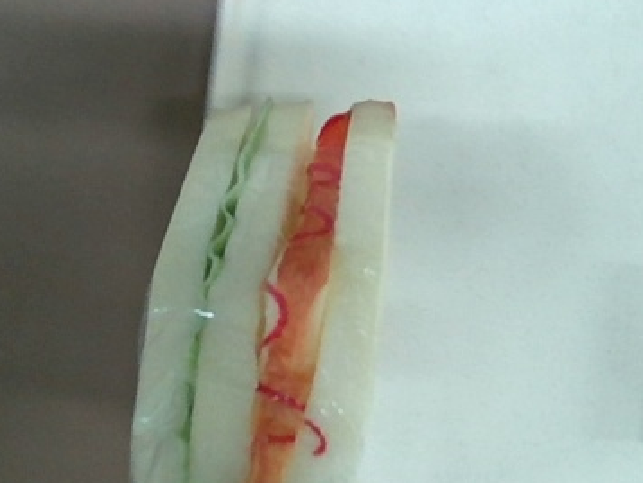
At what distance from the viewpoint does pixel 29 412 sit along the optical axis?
0.967ft

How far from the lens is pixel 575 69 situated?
0.238 metres

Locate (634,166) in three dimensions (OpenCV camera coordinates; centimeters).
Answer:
(11.3, -2.7, 24.7)

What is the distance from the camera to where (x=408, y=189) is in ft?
0.833

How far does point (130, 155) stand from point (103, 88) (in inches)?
1.00

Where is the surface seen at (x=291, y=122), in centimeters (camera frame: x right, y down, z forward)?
(-0.7, -2.9, 16.8)

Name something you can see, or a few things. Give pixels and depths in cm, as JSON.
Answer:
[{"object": "cream tray", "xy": [548, 114], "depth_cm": 24.3}, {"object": "sandwich", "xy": [270, 365], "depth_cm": 13.0}]

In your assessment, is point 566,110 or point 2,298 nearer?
point 566,110

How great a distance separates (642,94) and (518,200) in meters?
0.056

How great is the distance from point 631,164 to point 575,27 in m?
0.053

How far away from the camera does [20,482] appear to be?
30.6 cm

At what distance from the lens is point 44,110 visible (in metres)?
0.255

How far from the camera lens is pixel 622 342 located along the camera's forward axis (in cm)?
26.7

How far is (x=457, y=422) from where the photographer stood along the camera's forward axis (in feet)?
0.925

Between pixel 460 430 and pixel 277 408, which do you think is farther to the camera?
pixel 460 430

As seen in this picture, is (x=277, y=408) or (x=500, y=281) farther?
(x=500, y=281)

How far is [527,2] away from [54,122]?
0.173m

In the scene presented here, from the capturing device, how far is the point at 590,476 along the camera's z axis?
286 mm
